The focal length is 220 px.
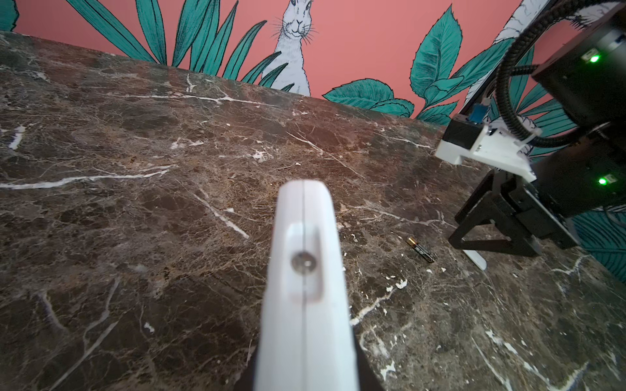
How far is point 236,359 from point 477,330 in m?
0.324

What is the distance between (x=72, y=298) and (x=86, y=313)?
0.057 ft

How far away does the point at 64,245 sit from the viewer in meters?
0.190

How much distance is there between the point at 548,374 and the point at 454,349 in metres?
0.128

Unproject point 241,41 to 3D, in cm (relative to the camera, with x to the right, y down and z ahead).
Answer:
(-14.2, -30.2, 48.2)

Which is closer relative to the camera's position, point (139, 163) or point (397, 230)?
point (139, 163)

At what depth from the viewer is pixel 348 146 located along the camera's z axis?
0.463 meters

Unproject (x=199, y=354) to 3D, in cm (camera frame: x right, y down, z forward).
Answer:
(-8.4, 12.2, 17.1)

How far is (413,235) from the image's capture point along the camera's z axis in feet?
1.125

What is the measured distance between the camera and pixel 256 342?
186 mm

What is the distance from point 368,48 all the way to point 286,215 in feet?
2.030

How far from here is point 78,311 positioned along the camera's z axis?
0.544 feet

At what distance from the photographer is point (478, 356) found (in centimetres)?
24.4

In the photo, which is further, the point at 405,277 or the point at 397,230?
the point at 397,230

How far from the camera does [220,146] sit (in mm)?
337

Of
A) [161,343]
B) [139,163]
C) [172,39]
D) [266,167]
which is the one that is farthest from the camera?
[172,39]

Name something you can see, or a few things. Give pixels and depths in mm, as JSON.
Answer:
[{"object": "remote control", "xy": [305, 287], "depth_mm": 69}]

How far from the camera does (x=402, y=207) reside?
379 millimetres
